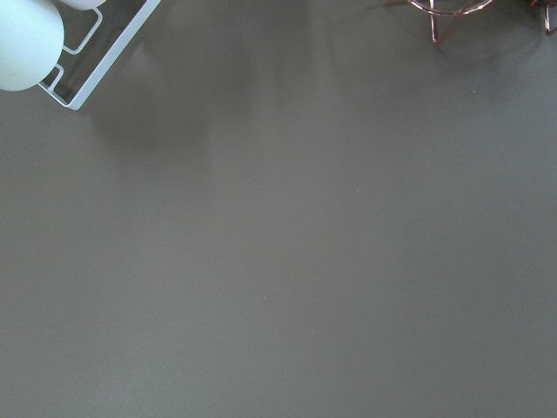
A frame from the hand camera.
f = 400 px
<question>How far is pixel (26, 166) from me, looking through this camera? Tell me briefly.</question>
<answer>Depth: 38.9 centimetres.</answer>
<question>Would you say pixel (310, 133) sits under 18 centimetres away from the camera?</question>
<answer>no</answer>
<question>Report the depth value at pixel (109, 70). Tell me briefly.</question>
<answer>Roughly 37.8 centimetres.</answer>
<question>Is it pixel (502, 374) or pixel (63, 381) that's closer to the camera? Tell me briefly.</question>
<answer>pixel (502, 374)</answer>
<question>depth of pixel (90, 216)
Tell me briefly.</question>
<answer>It's 38.0 centimetres away.</answer>
<question>How far is it from pixel (90, 216) over to pixel (26, 166)? Tell me briefly.</question>
<answer>Best guess: 8.2 centimetres.</answer>
